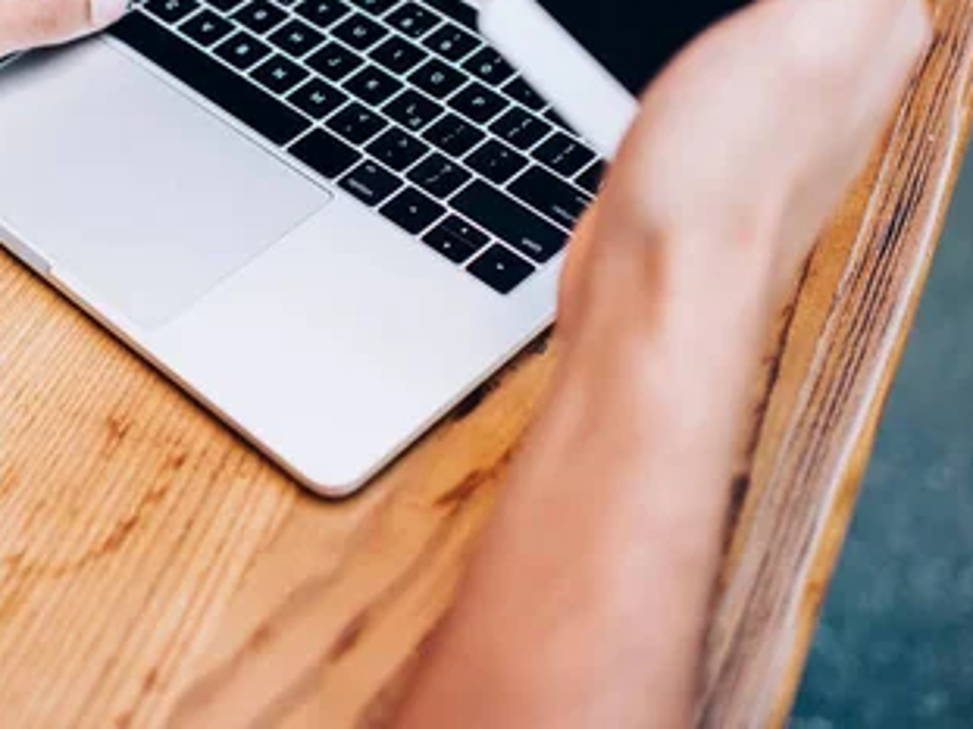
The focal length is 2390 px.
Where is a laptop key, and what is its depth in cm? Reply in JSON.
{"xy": [211, 79], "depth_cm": 94.9}
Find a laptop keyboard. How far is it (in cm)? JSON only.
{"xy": [348, 70], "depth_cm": 95.1}
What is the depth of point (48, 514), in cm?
81.4
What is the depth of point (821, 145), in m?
0.74
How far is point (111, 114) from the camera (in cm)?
93.9
